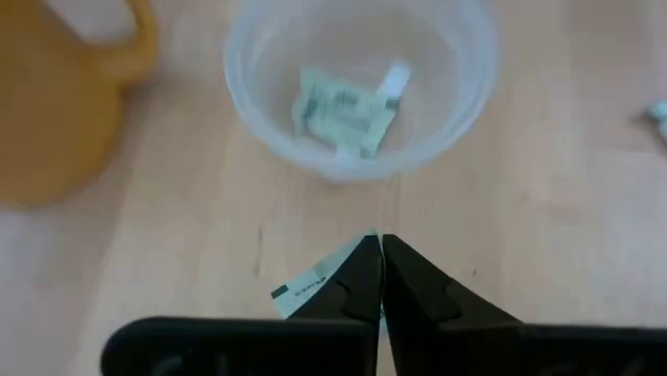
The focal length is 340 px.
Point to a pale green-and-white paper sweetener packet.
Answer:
(315, 282)

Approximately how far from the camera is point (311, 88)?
0.182 meters

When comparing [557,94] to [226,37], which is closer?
[557,94]

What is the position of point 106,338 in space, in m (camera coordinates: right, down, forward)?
(-0.104, 0.069, 0.155)

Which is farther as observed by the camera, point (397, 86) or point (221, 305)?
point (397, 86)

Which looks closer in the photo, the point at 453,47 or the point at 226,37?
the point at 453,47

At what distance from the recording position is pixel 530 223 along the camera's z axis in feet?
0.542

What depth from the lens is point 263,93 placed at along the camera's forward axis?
0.150 metres

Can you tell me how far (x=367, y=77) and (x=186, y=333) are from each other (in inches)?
6.85

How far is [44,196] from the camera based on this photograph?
166 mm

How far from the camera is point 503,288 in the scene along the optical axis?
0.156 metres

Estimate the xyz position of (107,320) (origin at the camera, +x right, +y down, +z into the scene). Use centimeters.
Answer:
(-10.5, 6.2, 15.7)

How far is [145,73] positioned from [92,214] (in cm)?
7.8

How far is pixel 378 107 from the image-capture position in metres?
0.182

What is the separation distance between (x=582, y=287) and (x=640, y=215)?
0.049 m

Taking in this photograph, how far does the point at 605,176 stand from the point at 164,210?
0.744 feet

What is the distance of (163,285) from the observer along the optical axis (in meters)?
0.162

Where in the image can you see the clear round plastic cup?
(461, 104)

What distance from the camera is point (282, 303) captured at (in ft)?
0.516
